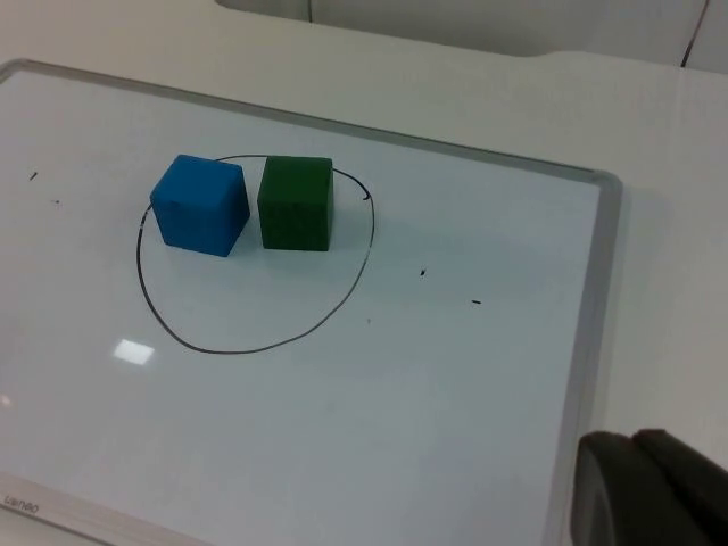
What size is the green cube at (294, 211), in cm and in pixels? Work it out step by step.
True size ≈ 6.7 cm
Edge pixels: (293, 249), (296, 157)
Size in pixels = √((296 − 293)² + (249 − 157)²) = 92 px
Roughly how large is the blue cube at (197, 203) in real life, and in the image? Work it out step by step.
True size ≈ 7.5 cm
Edge pixels: (152, 195), (249, 214)
Size in pixels = √((249 − 152)² + (214 − 195)²) = 99 px
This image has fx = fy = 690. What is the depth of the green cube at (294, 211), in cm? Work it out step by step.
Depth = focal length × true size ÷ size in pixels = 690 × 6.7 ÷ 92 = 50.2 cm
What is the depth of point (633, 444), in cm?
11.2
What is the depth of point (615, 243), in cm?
52.8
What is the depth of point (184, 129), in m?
0.617
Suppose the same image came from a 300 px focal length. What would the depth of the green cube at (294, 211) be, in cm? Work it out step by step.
Depth = focal length × true size ÷ size in pixels = 300 × 6.7 ÷ 92 = 21.8 cm
